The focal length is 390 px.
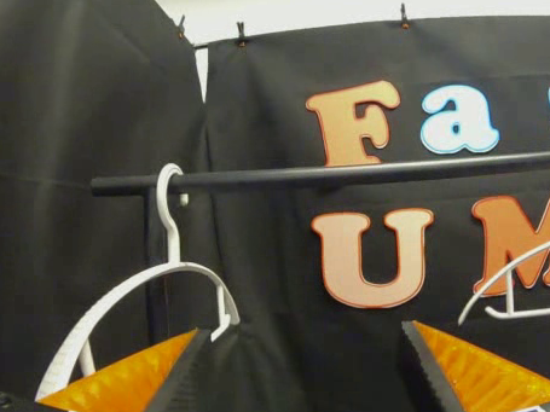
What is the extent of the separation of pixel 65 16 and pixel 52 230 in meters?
0.44

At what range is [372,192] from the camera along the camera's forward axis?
1004mm

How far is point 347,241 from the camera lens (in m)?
1.02

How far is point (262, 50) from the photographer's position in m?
1.22

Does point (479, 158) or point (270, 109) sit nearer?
point (479, 158)

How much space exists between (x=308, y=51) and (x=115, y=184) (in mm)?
1043

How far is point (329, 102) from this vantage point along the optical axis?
109.3 cm

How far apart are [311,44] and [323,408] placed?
4.391 feet

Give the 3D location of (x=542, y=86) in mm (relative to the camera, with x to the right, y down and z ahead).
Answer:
(793, -378, 894)

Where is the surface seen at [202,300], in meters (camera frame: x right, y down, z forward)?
(-0.190, 0.283, 0.977)

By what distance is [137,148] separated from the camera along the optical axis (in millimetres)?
805

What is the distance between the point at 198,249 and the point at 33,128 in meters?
0.61

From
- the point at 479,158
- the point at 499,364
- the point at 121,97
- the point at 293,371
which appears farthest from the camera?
the point at 293,371

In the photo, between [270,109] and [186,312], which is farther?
[270,109]

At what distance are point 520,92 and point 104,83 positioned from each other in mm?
1094

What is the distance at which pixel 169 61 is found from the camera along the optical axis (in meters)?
1.01

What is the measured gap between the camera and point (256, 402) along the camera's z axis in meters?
1.01

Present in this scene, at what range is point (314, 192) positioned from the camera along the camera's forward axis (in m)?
1.07

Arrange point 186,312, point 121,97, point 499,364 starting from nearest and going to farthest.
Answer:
1. point 499,364
2. point 121,97
3. point 186,312

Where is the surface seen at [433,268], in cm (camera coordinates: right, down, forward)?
(40.8, 19.7, 94.1)

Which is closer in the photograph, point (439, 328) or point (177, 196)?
point (177, 196)

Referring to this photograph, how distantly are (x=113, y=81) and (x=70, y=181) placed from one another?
11.28 inches

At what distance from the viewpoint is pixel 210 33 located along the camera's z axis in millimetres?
1317
